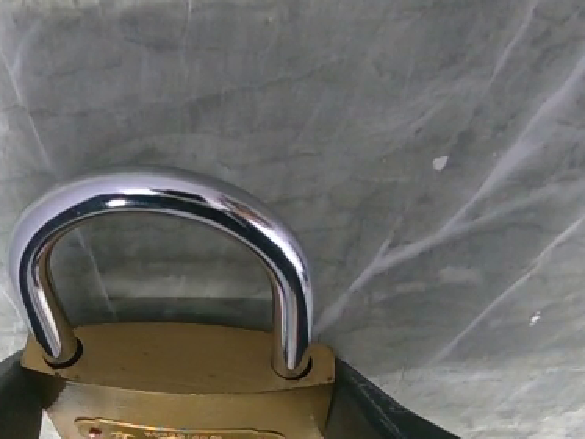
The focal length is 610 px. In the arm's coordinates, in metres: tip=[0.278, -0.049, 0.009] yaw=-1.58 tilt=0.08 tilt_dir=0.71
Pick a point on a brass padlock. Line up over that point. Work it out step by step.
Brass padlock: at (185, 402)
Where the gripper would land: (187, 370)
Offset right in the image ≈ 0.001 m
Offset up in the image ≈ 0.011 m (as if seen from straight overhead; perspective puts the point's pixel below the landing spot)
Image right, in the arm's axes = (cos(yaw), sin(yaw)) = (cos(-1.58), sin(-1.58)) = (-0.009, -1.000)
Image up, in the arm's axes = (-sin(yaw), cos(yaw)) = (1.000, -0.009)
Move = offset right × image right + offset up × image up = 0.001 × (-0.009, -1.000) + 0.011 × (1.000, -0.009) = (0.011, -0.001) m
Target = tip + move = (0.278, -0.049) + (0.011, -0.001) = (0.289, -0.050) m
Distance to move = √(0.011² + (-0.001)²) = 0.011 m
Lined up already (within 0.02 m)? 0.011 < 0.02, so yes
